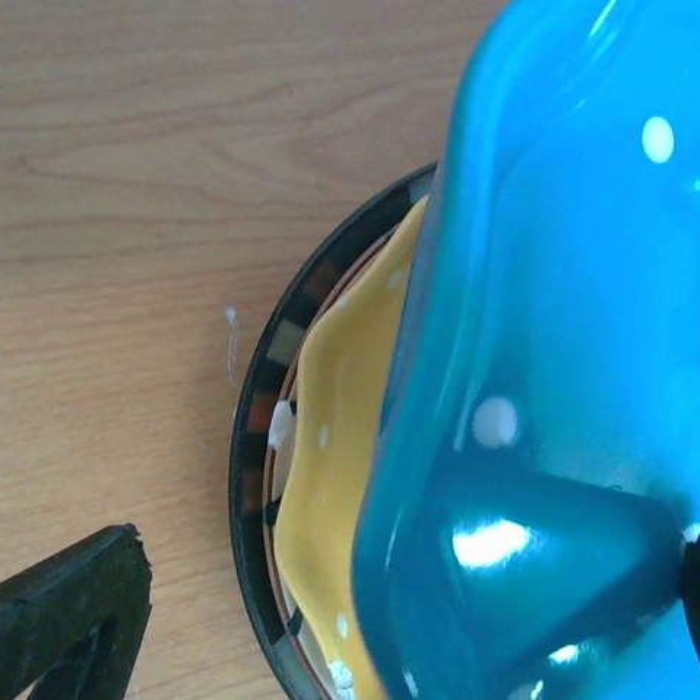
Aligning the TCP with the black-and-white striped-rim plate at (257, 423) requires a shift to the left.
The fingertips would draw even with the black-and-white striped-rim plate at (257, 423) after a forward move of 6 cm.
